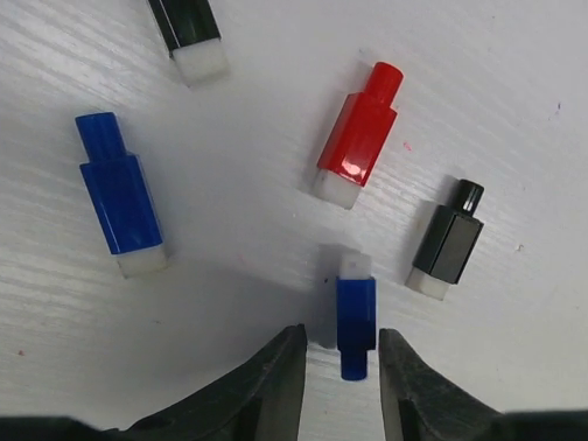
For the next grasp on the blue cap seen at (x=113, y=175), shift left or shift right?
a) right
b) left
b
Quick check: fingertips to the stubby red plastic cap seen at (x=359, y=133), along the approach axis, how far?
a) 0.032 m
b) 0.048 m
a
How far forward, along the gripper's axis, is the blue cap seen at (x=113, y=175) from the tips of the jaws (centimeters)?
0.9 cm
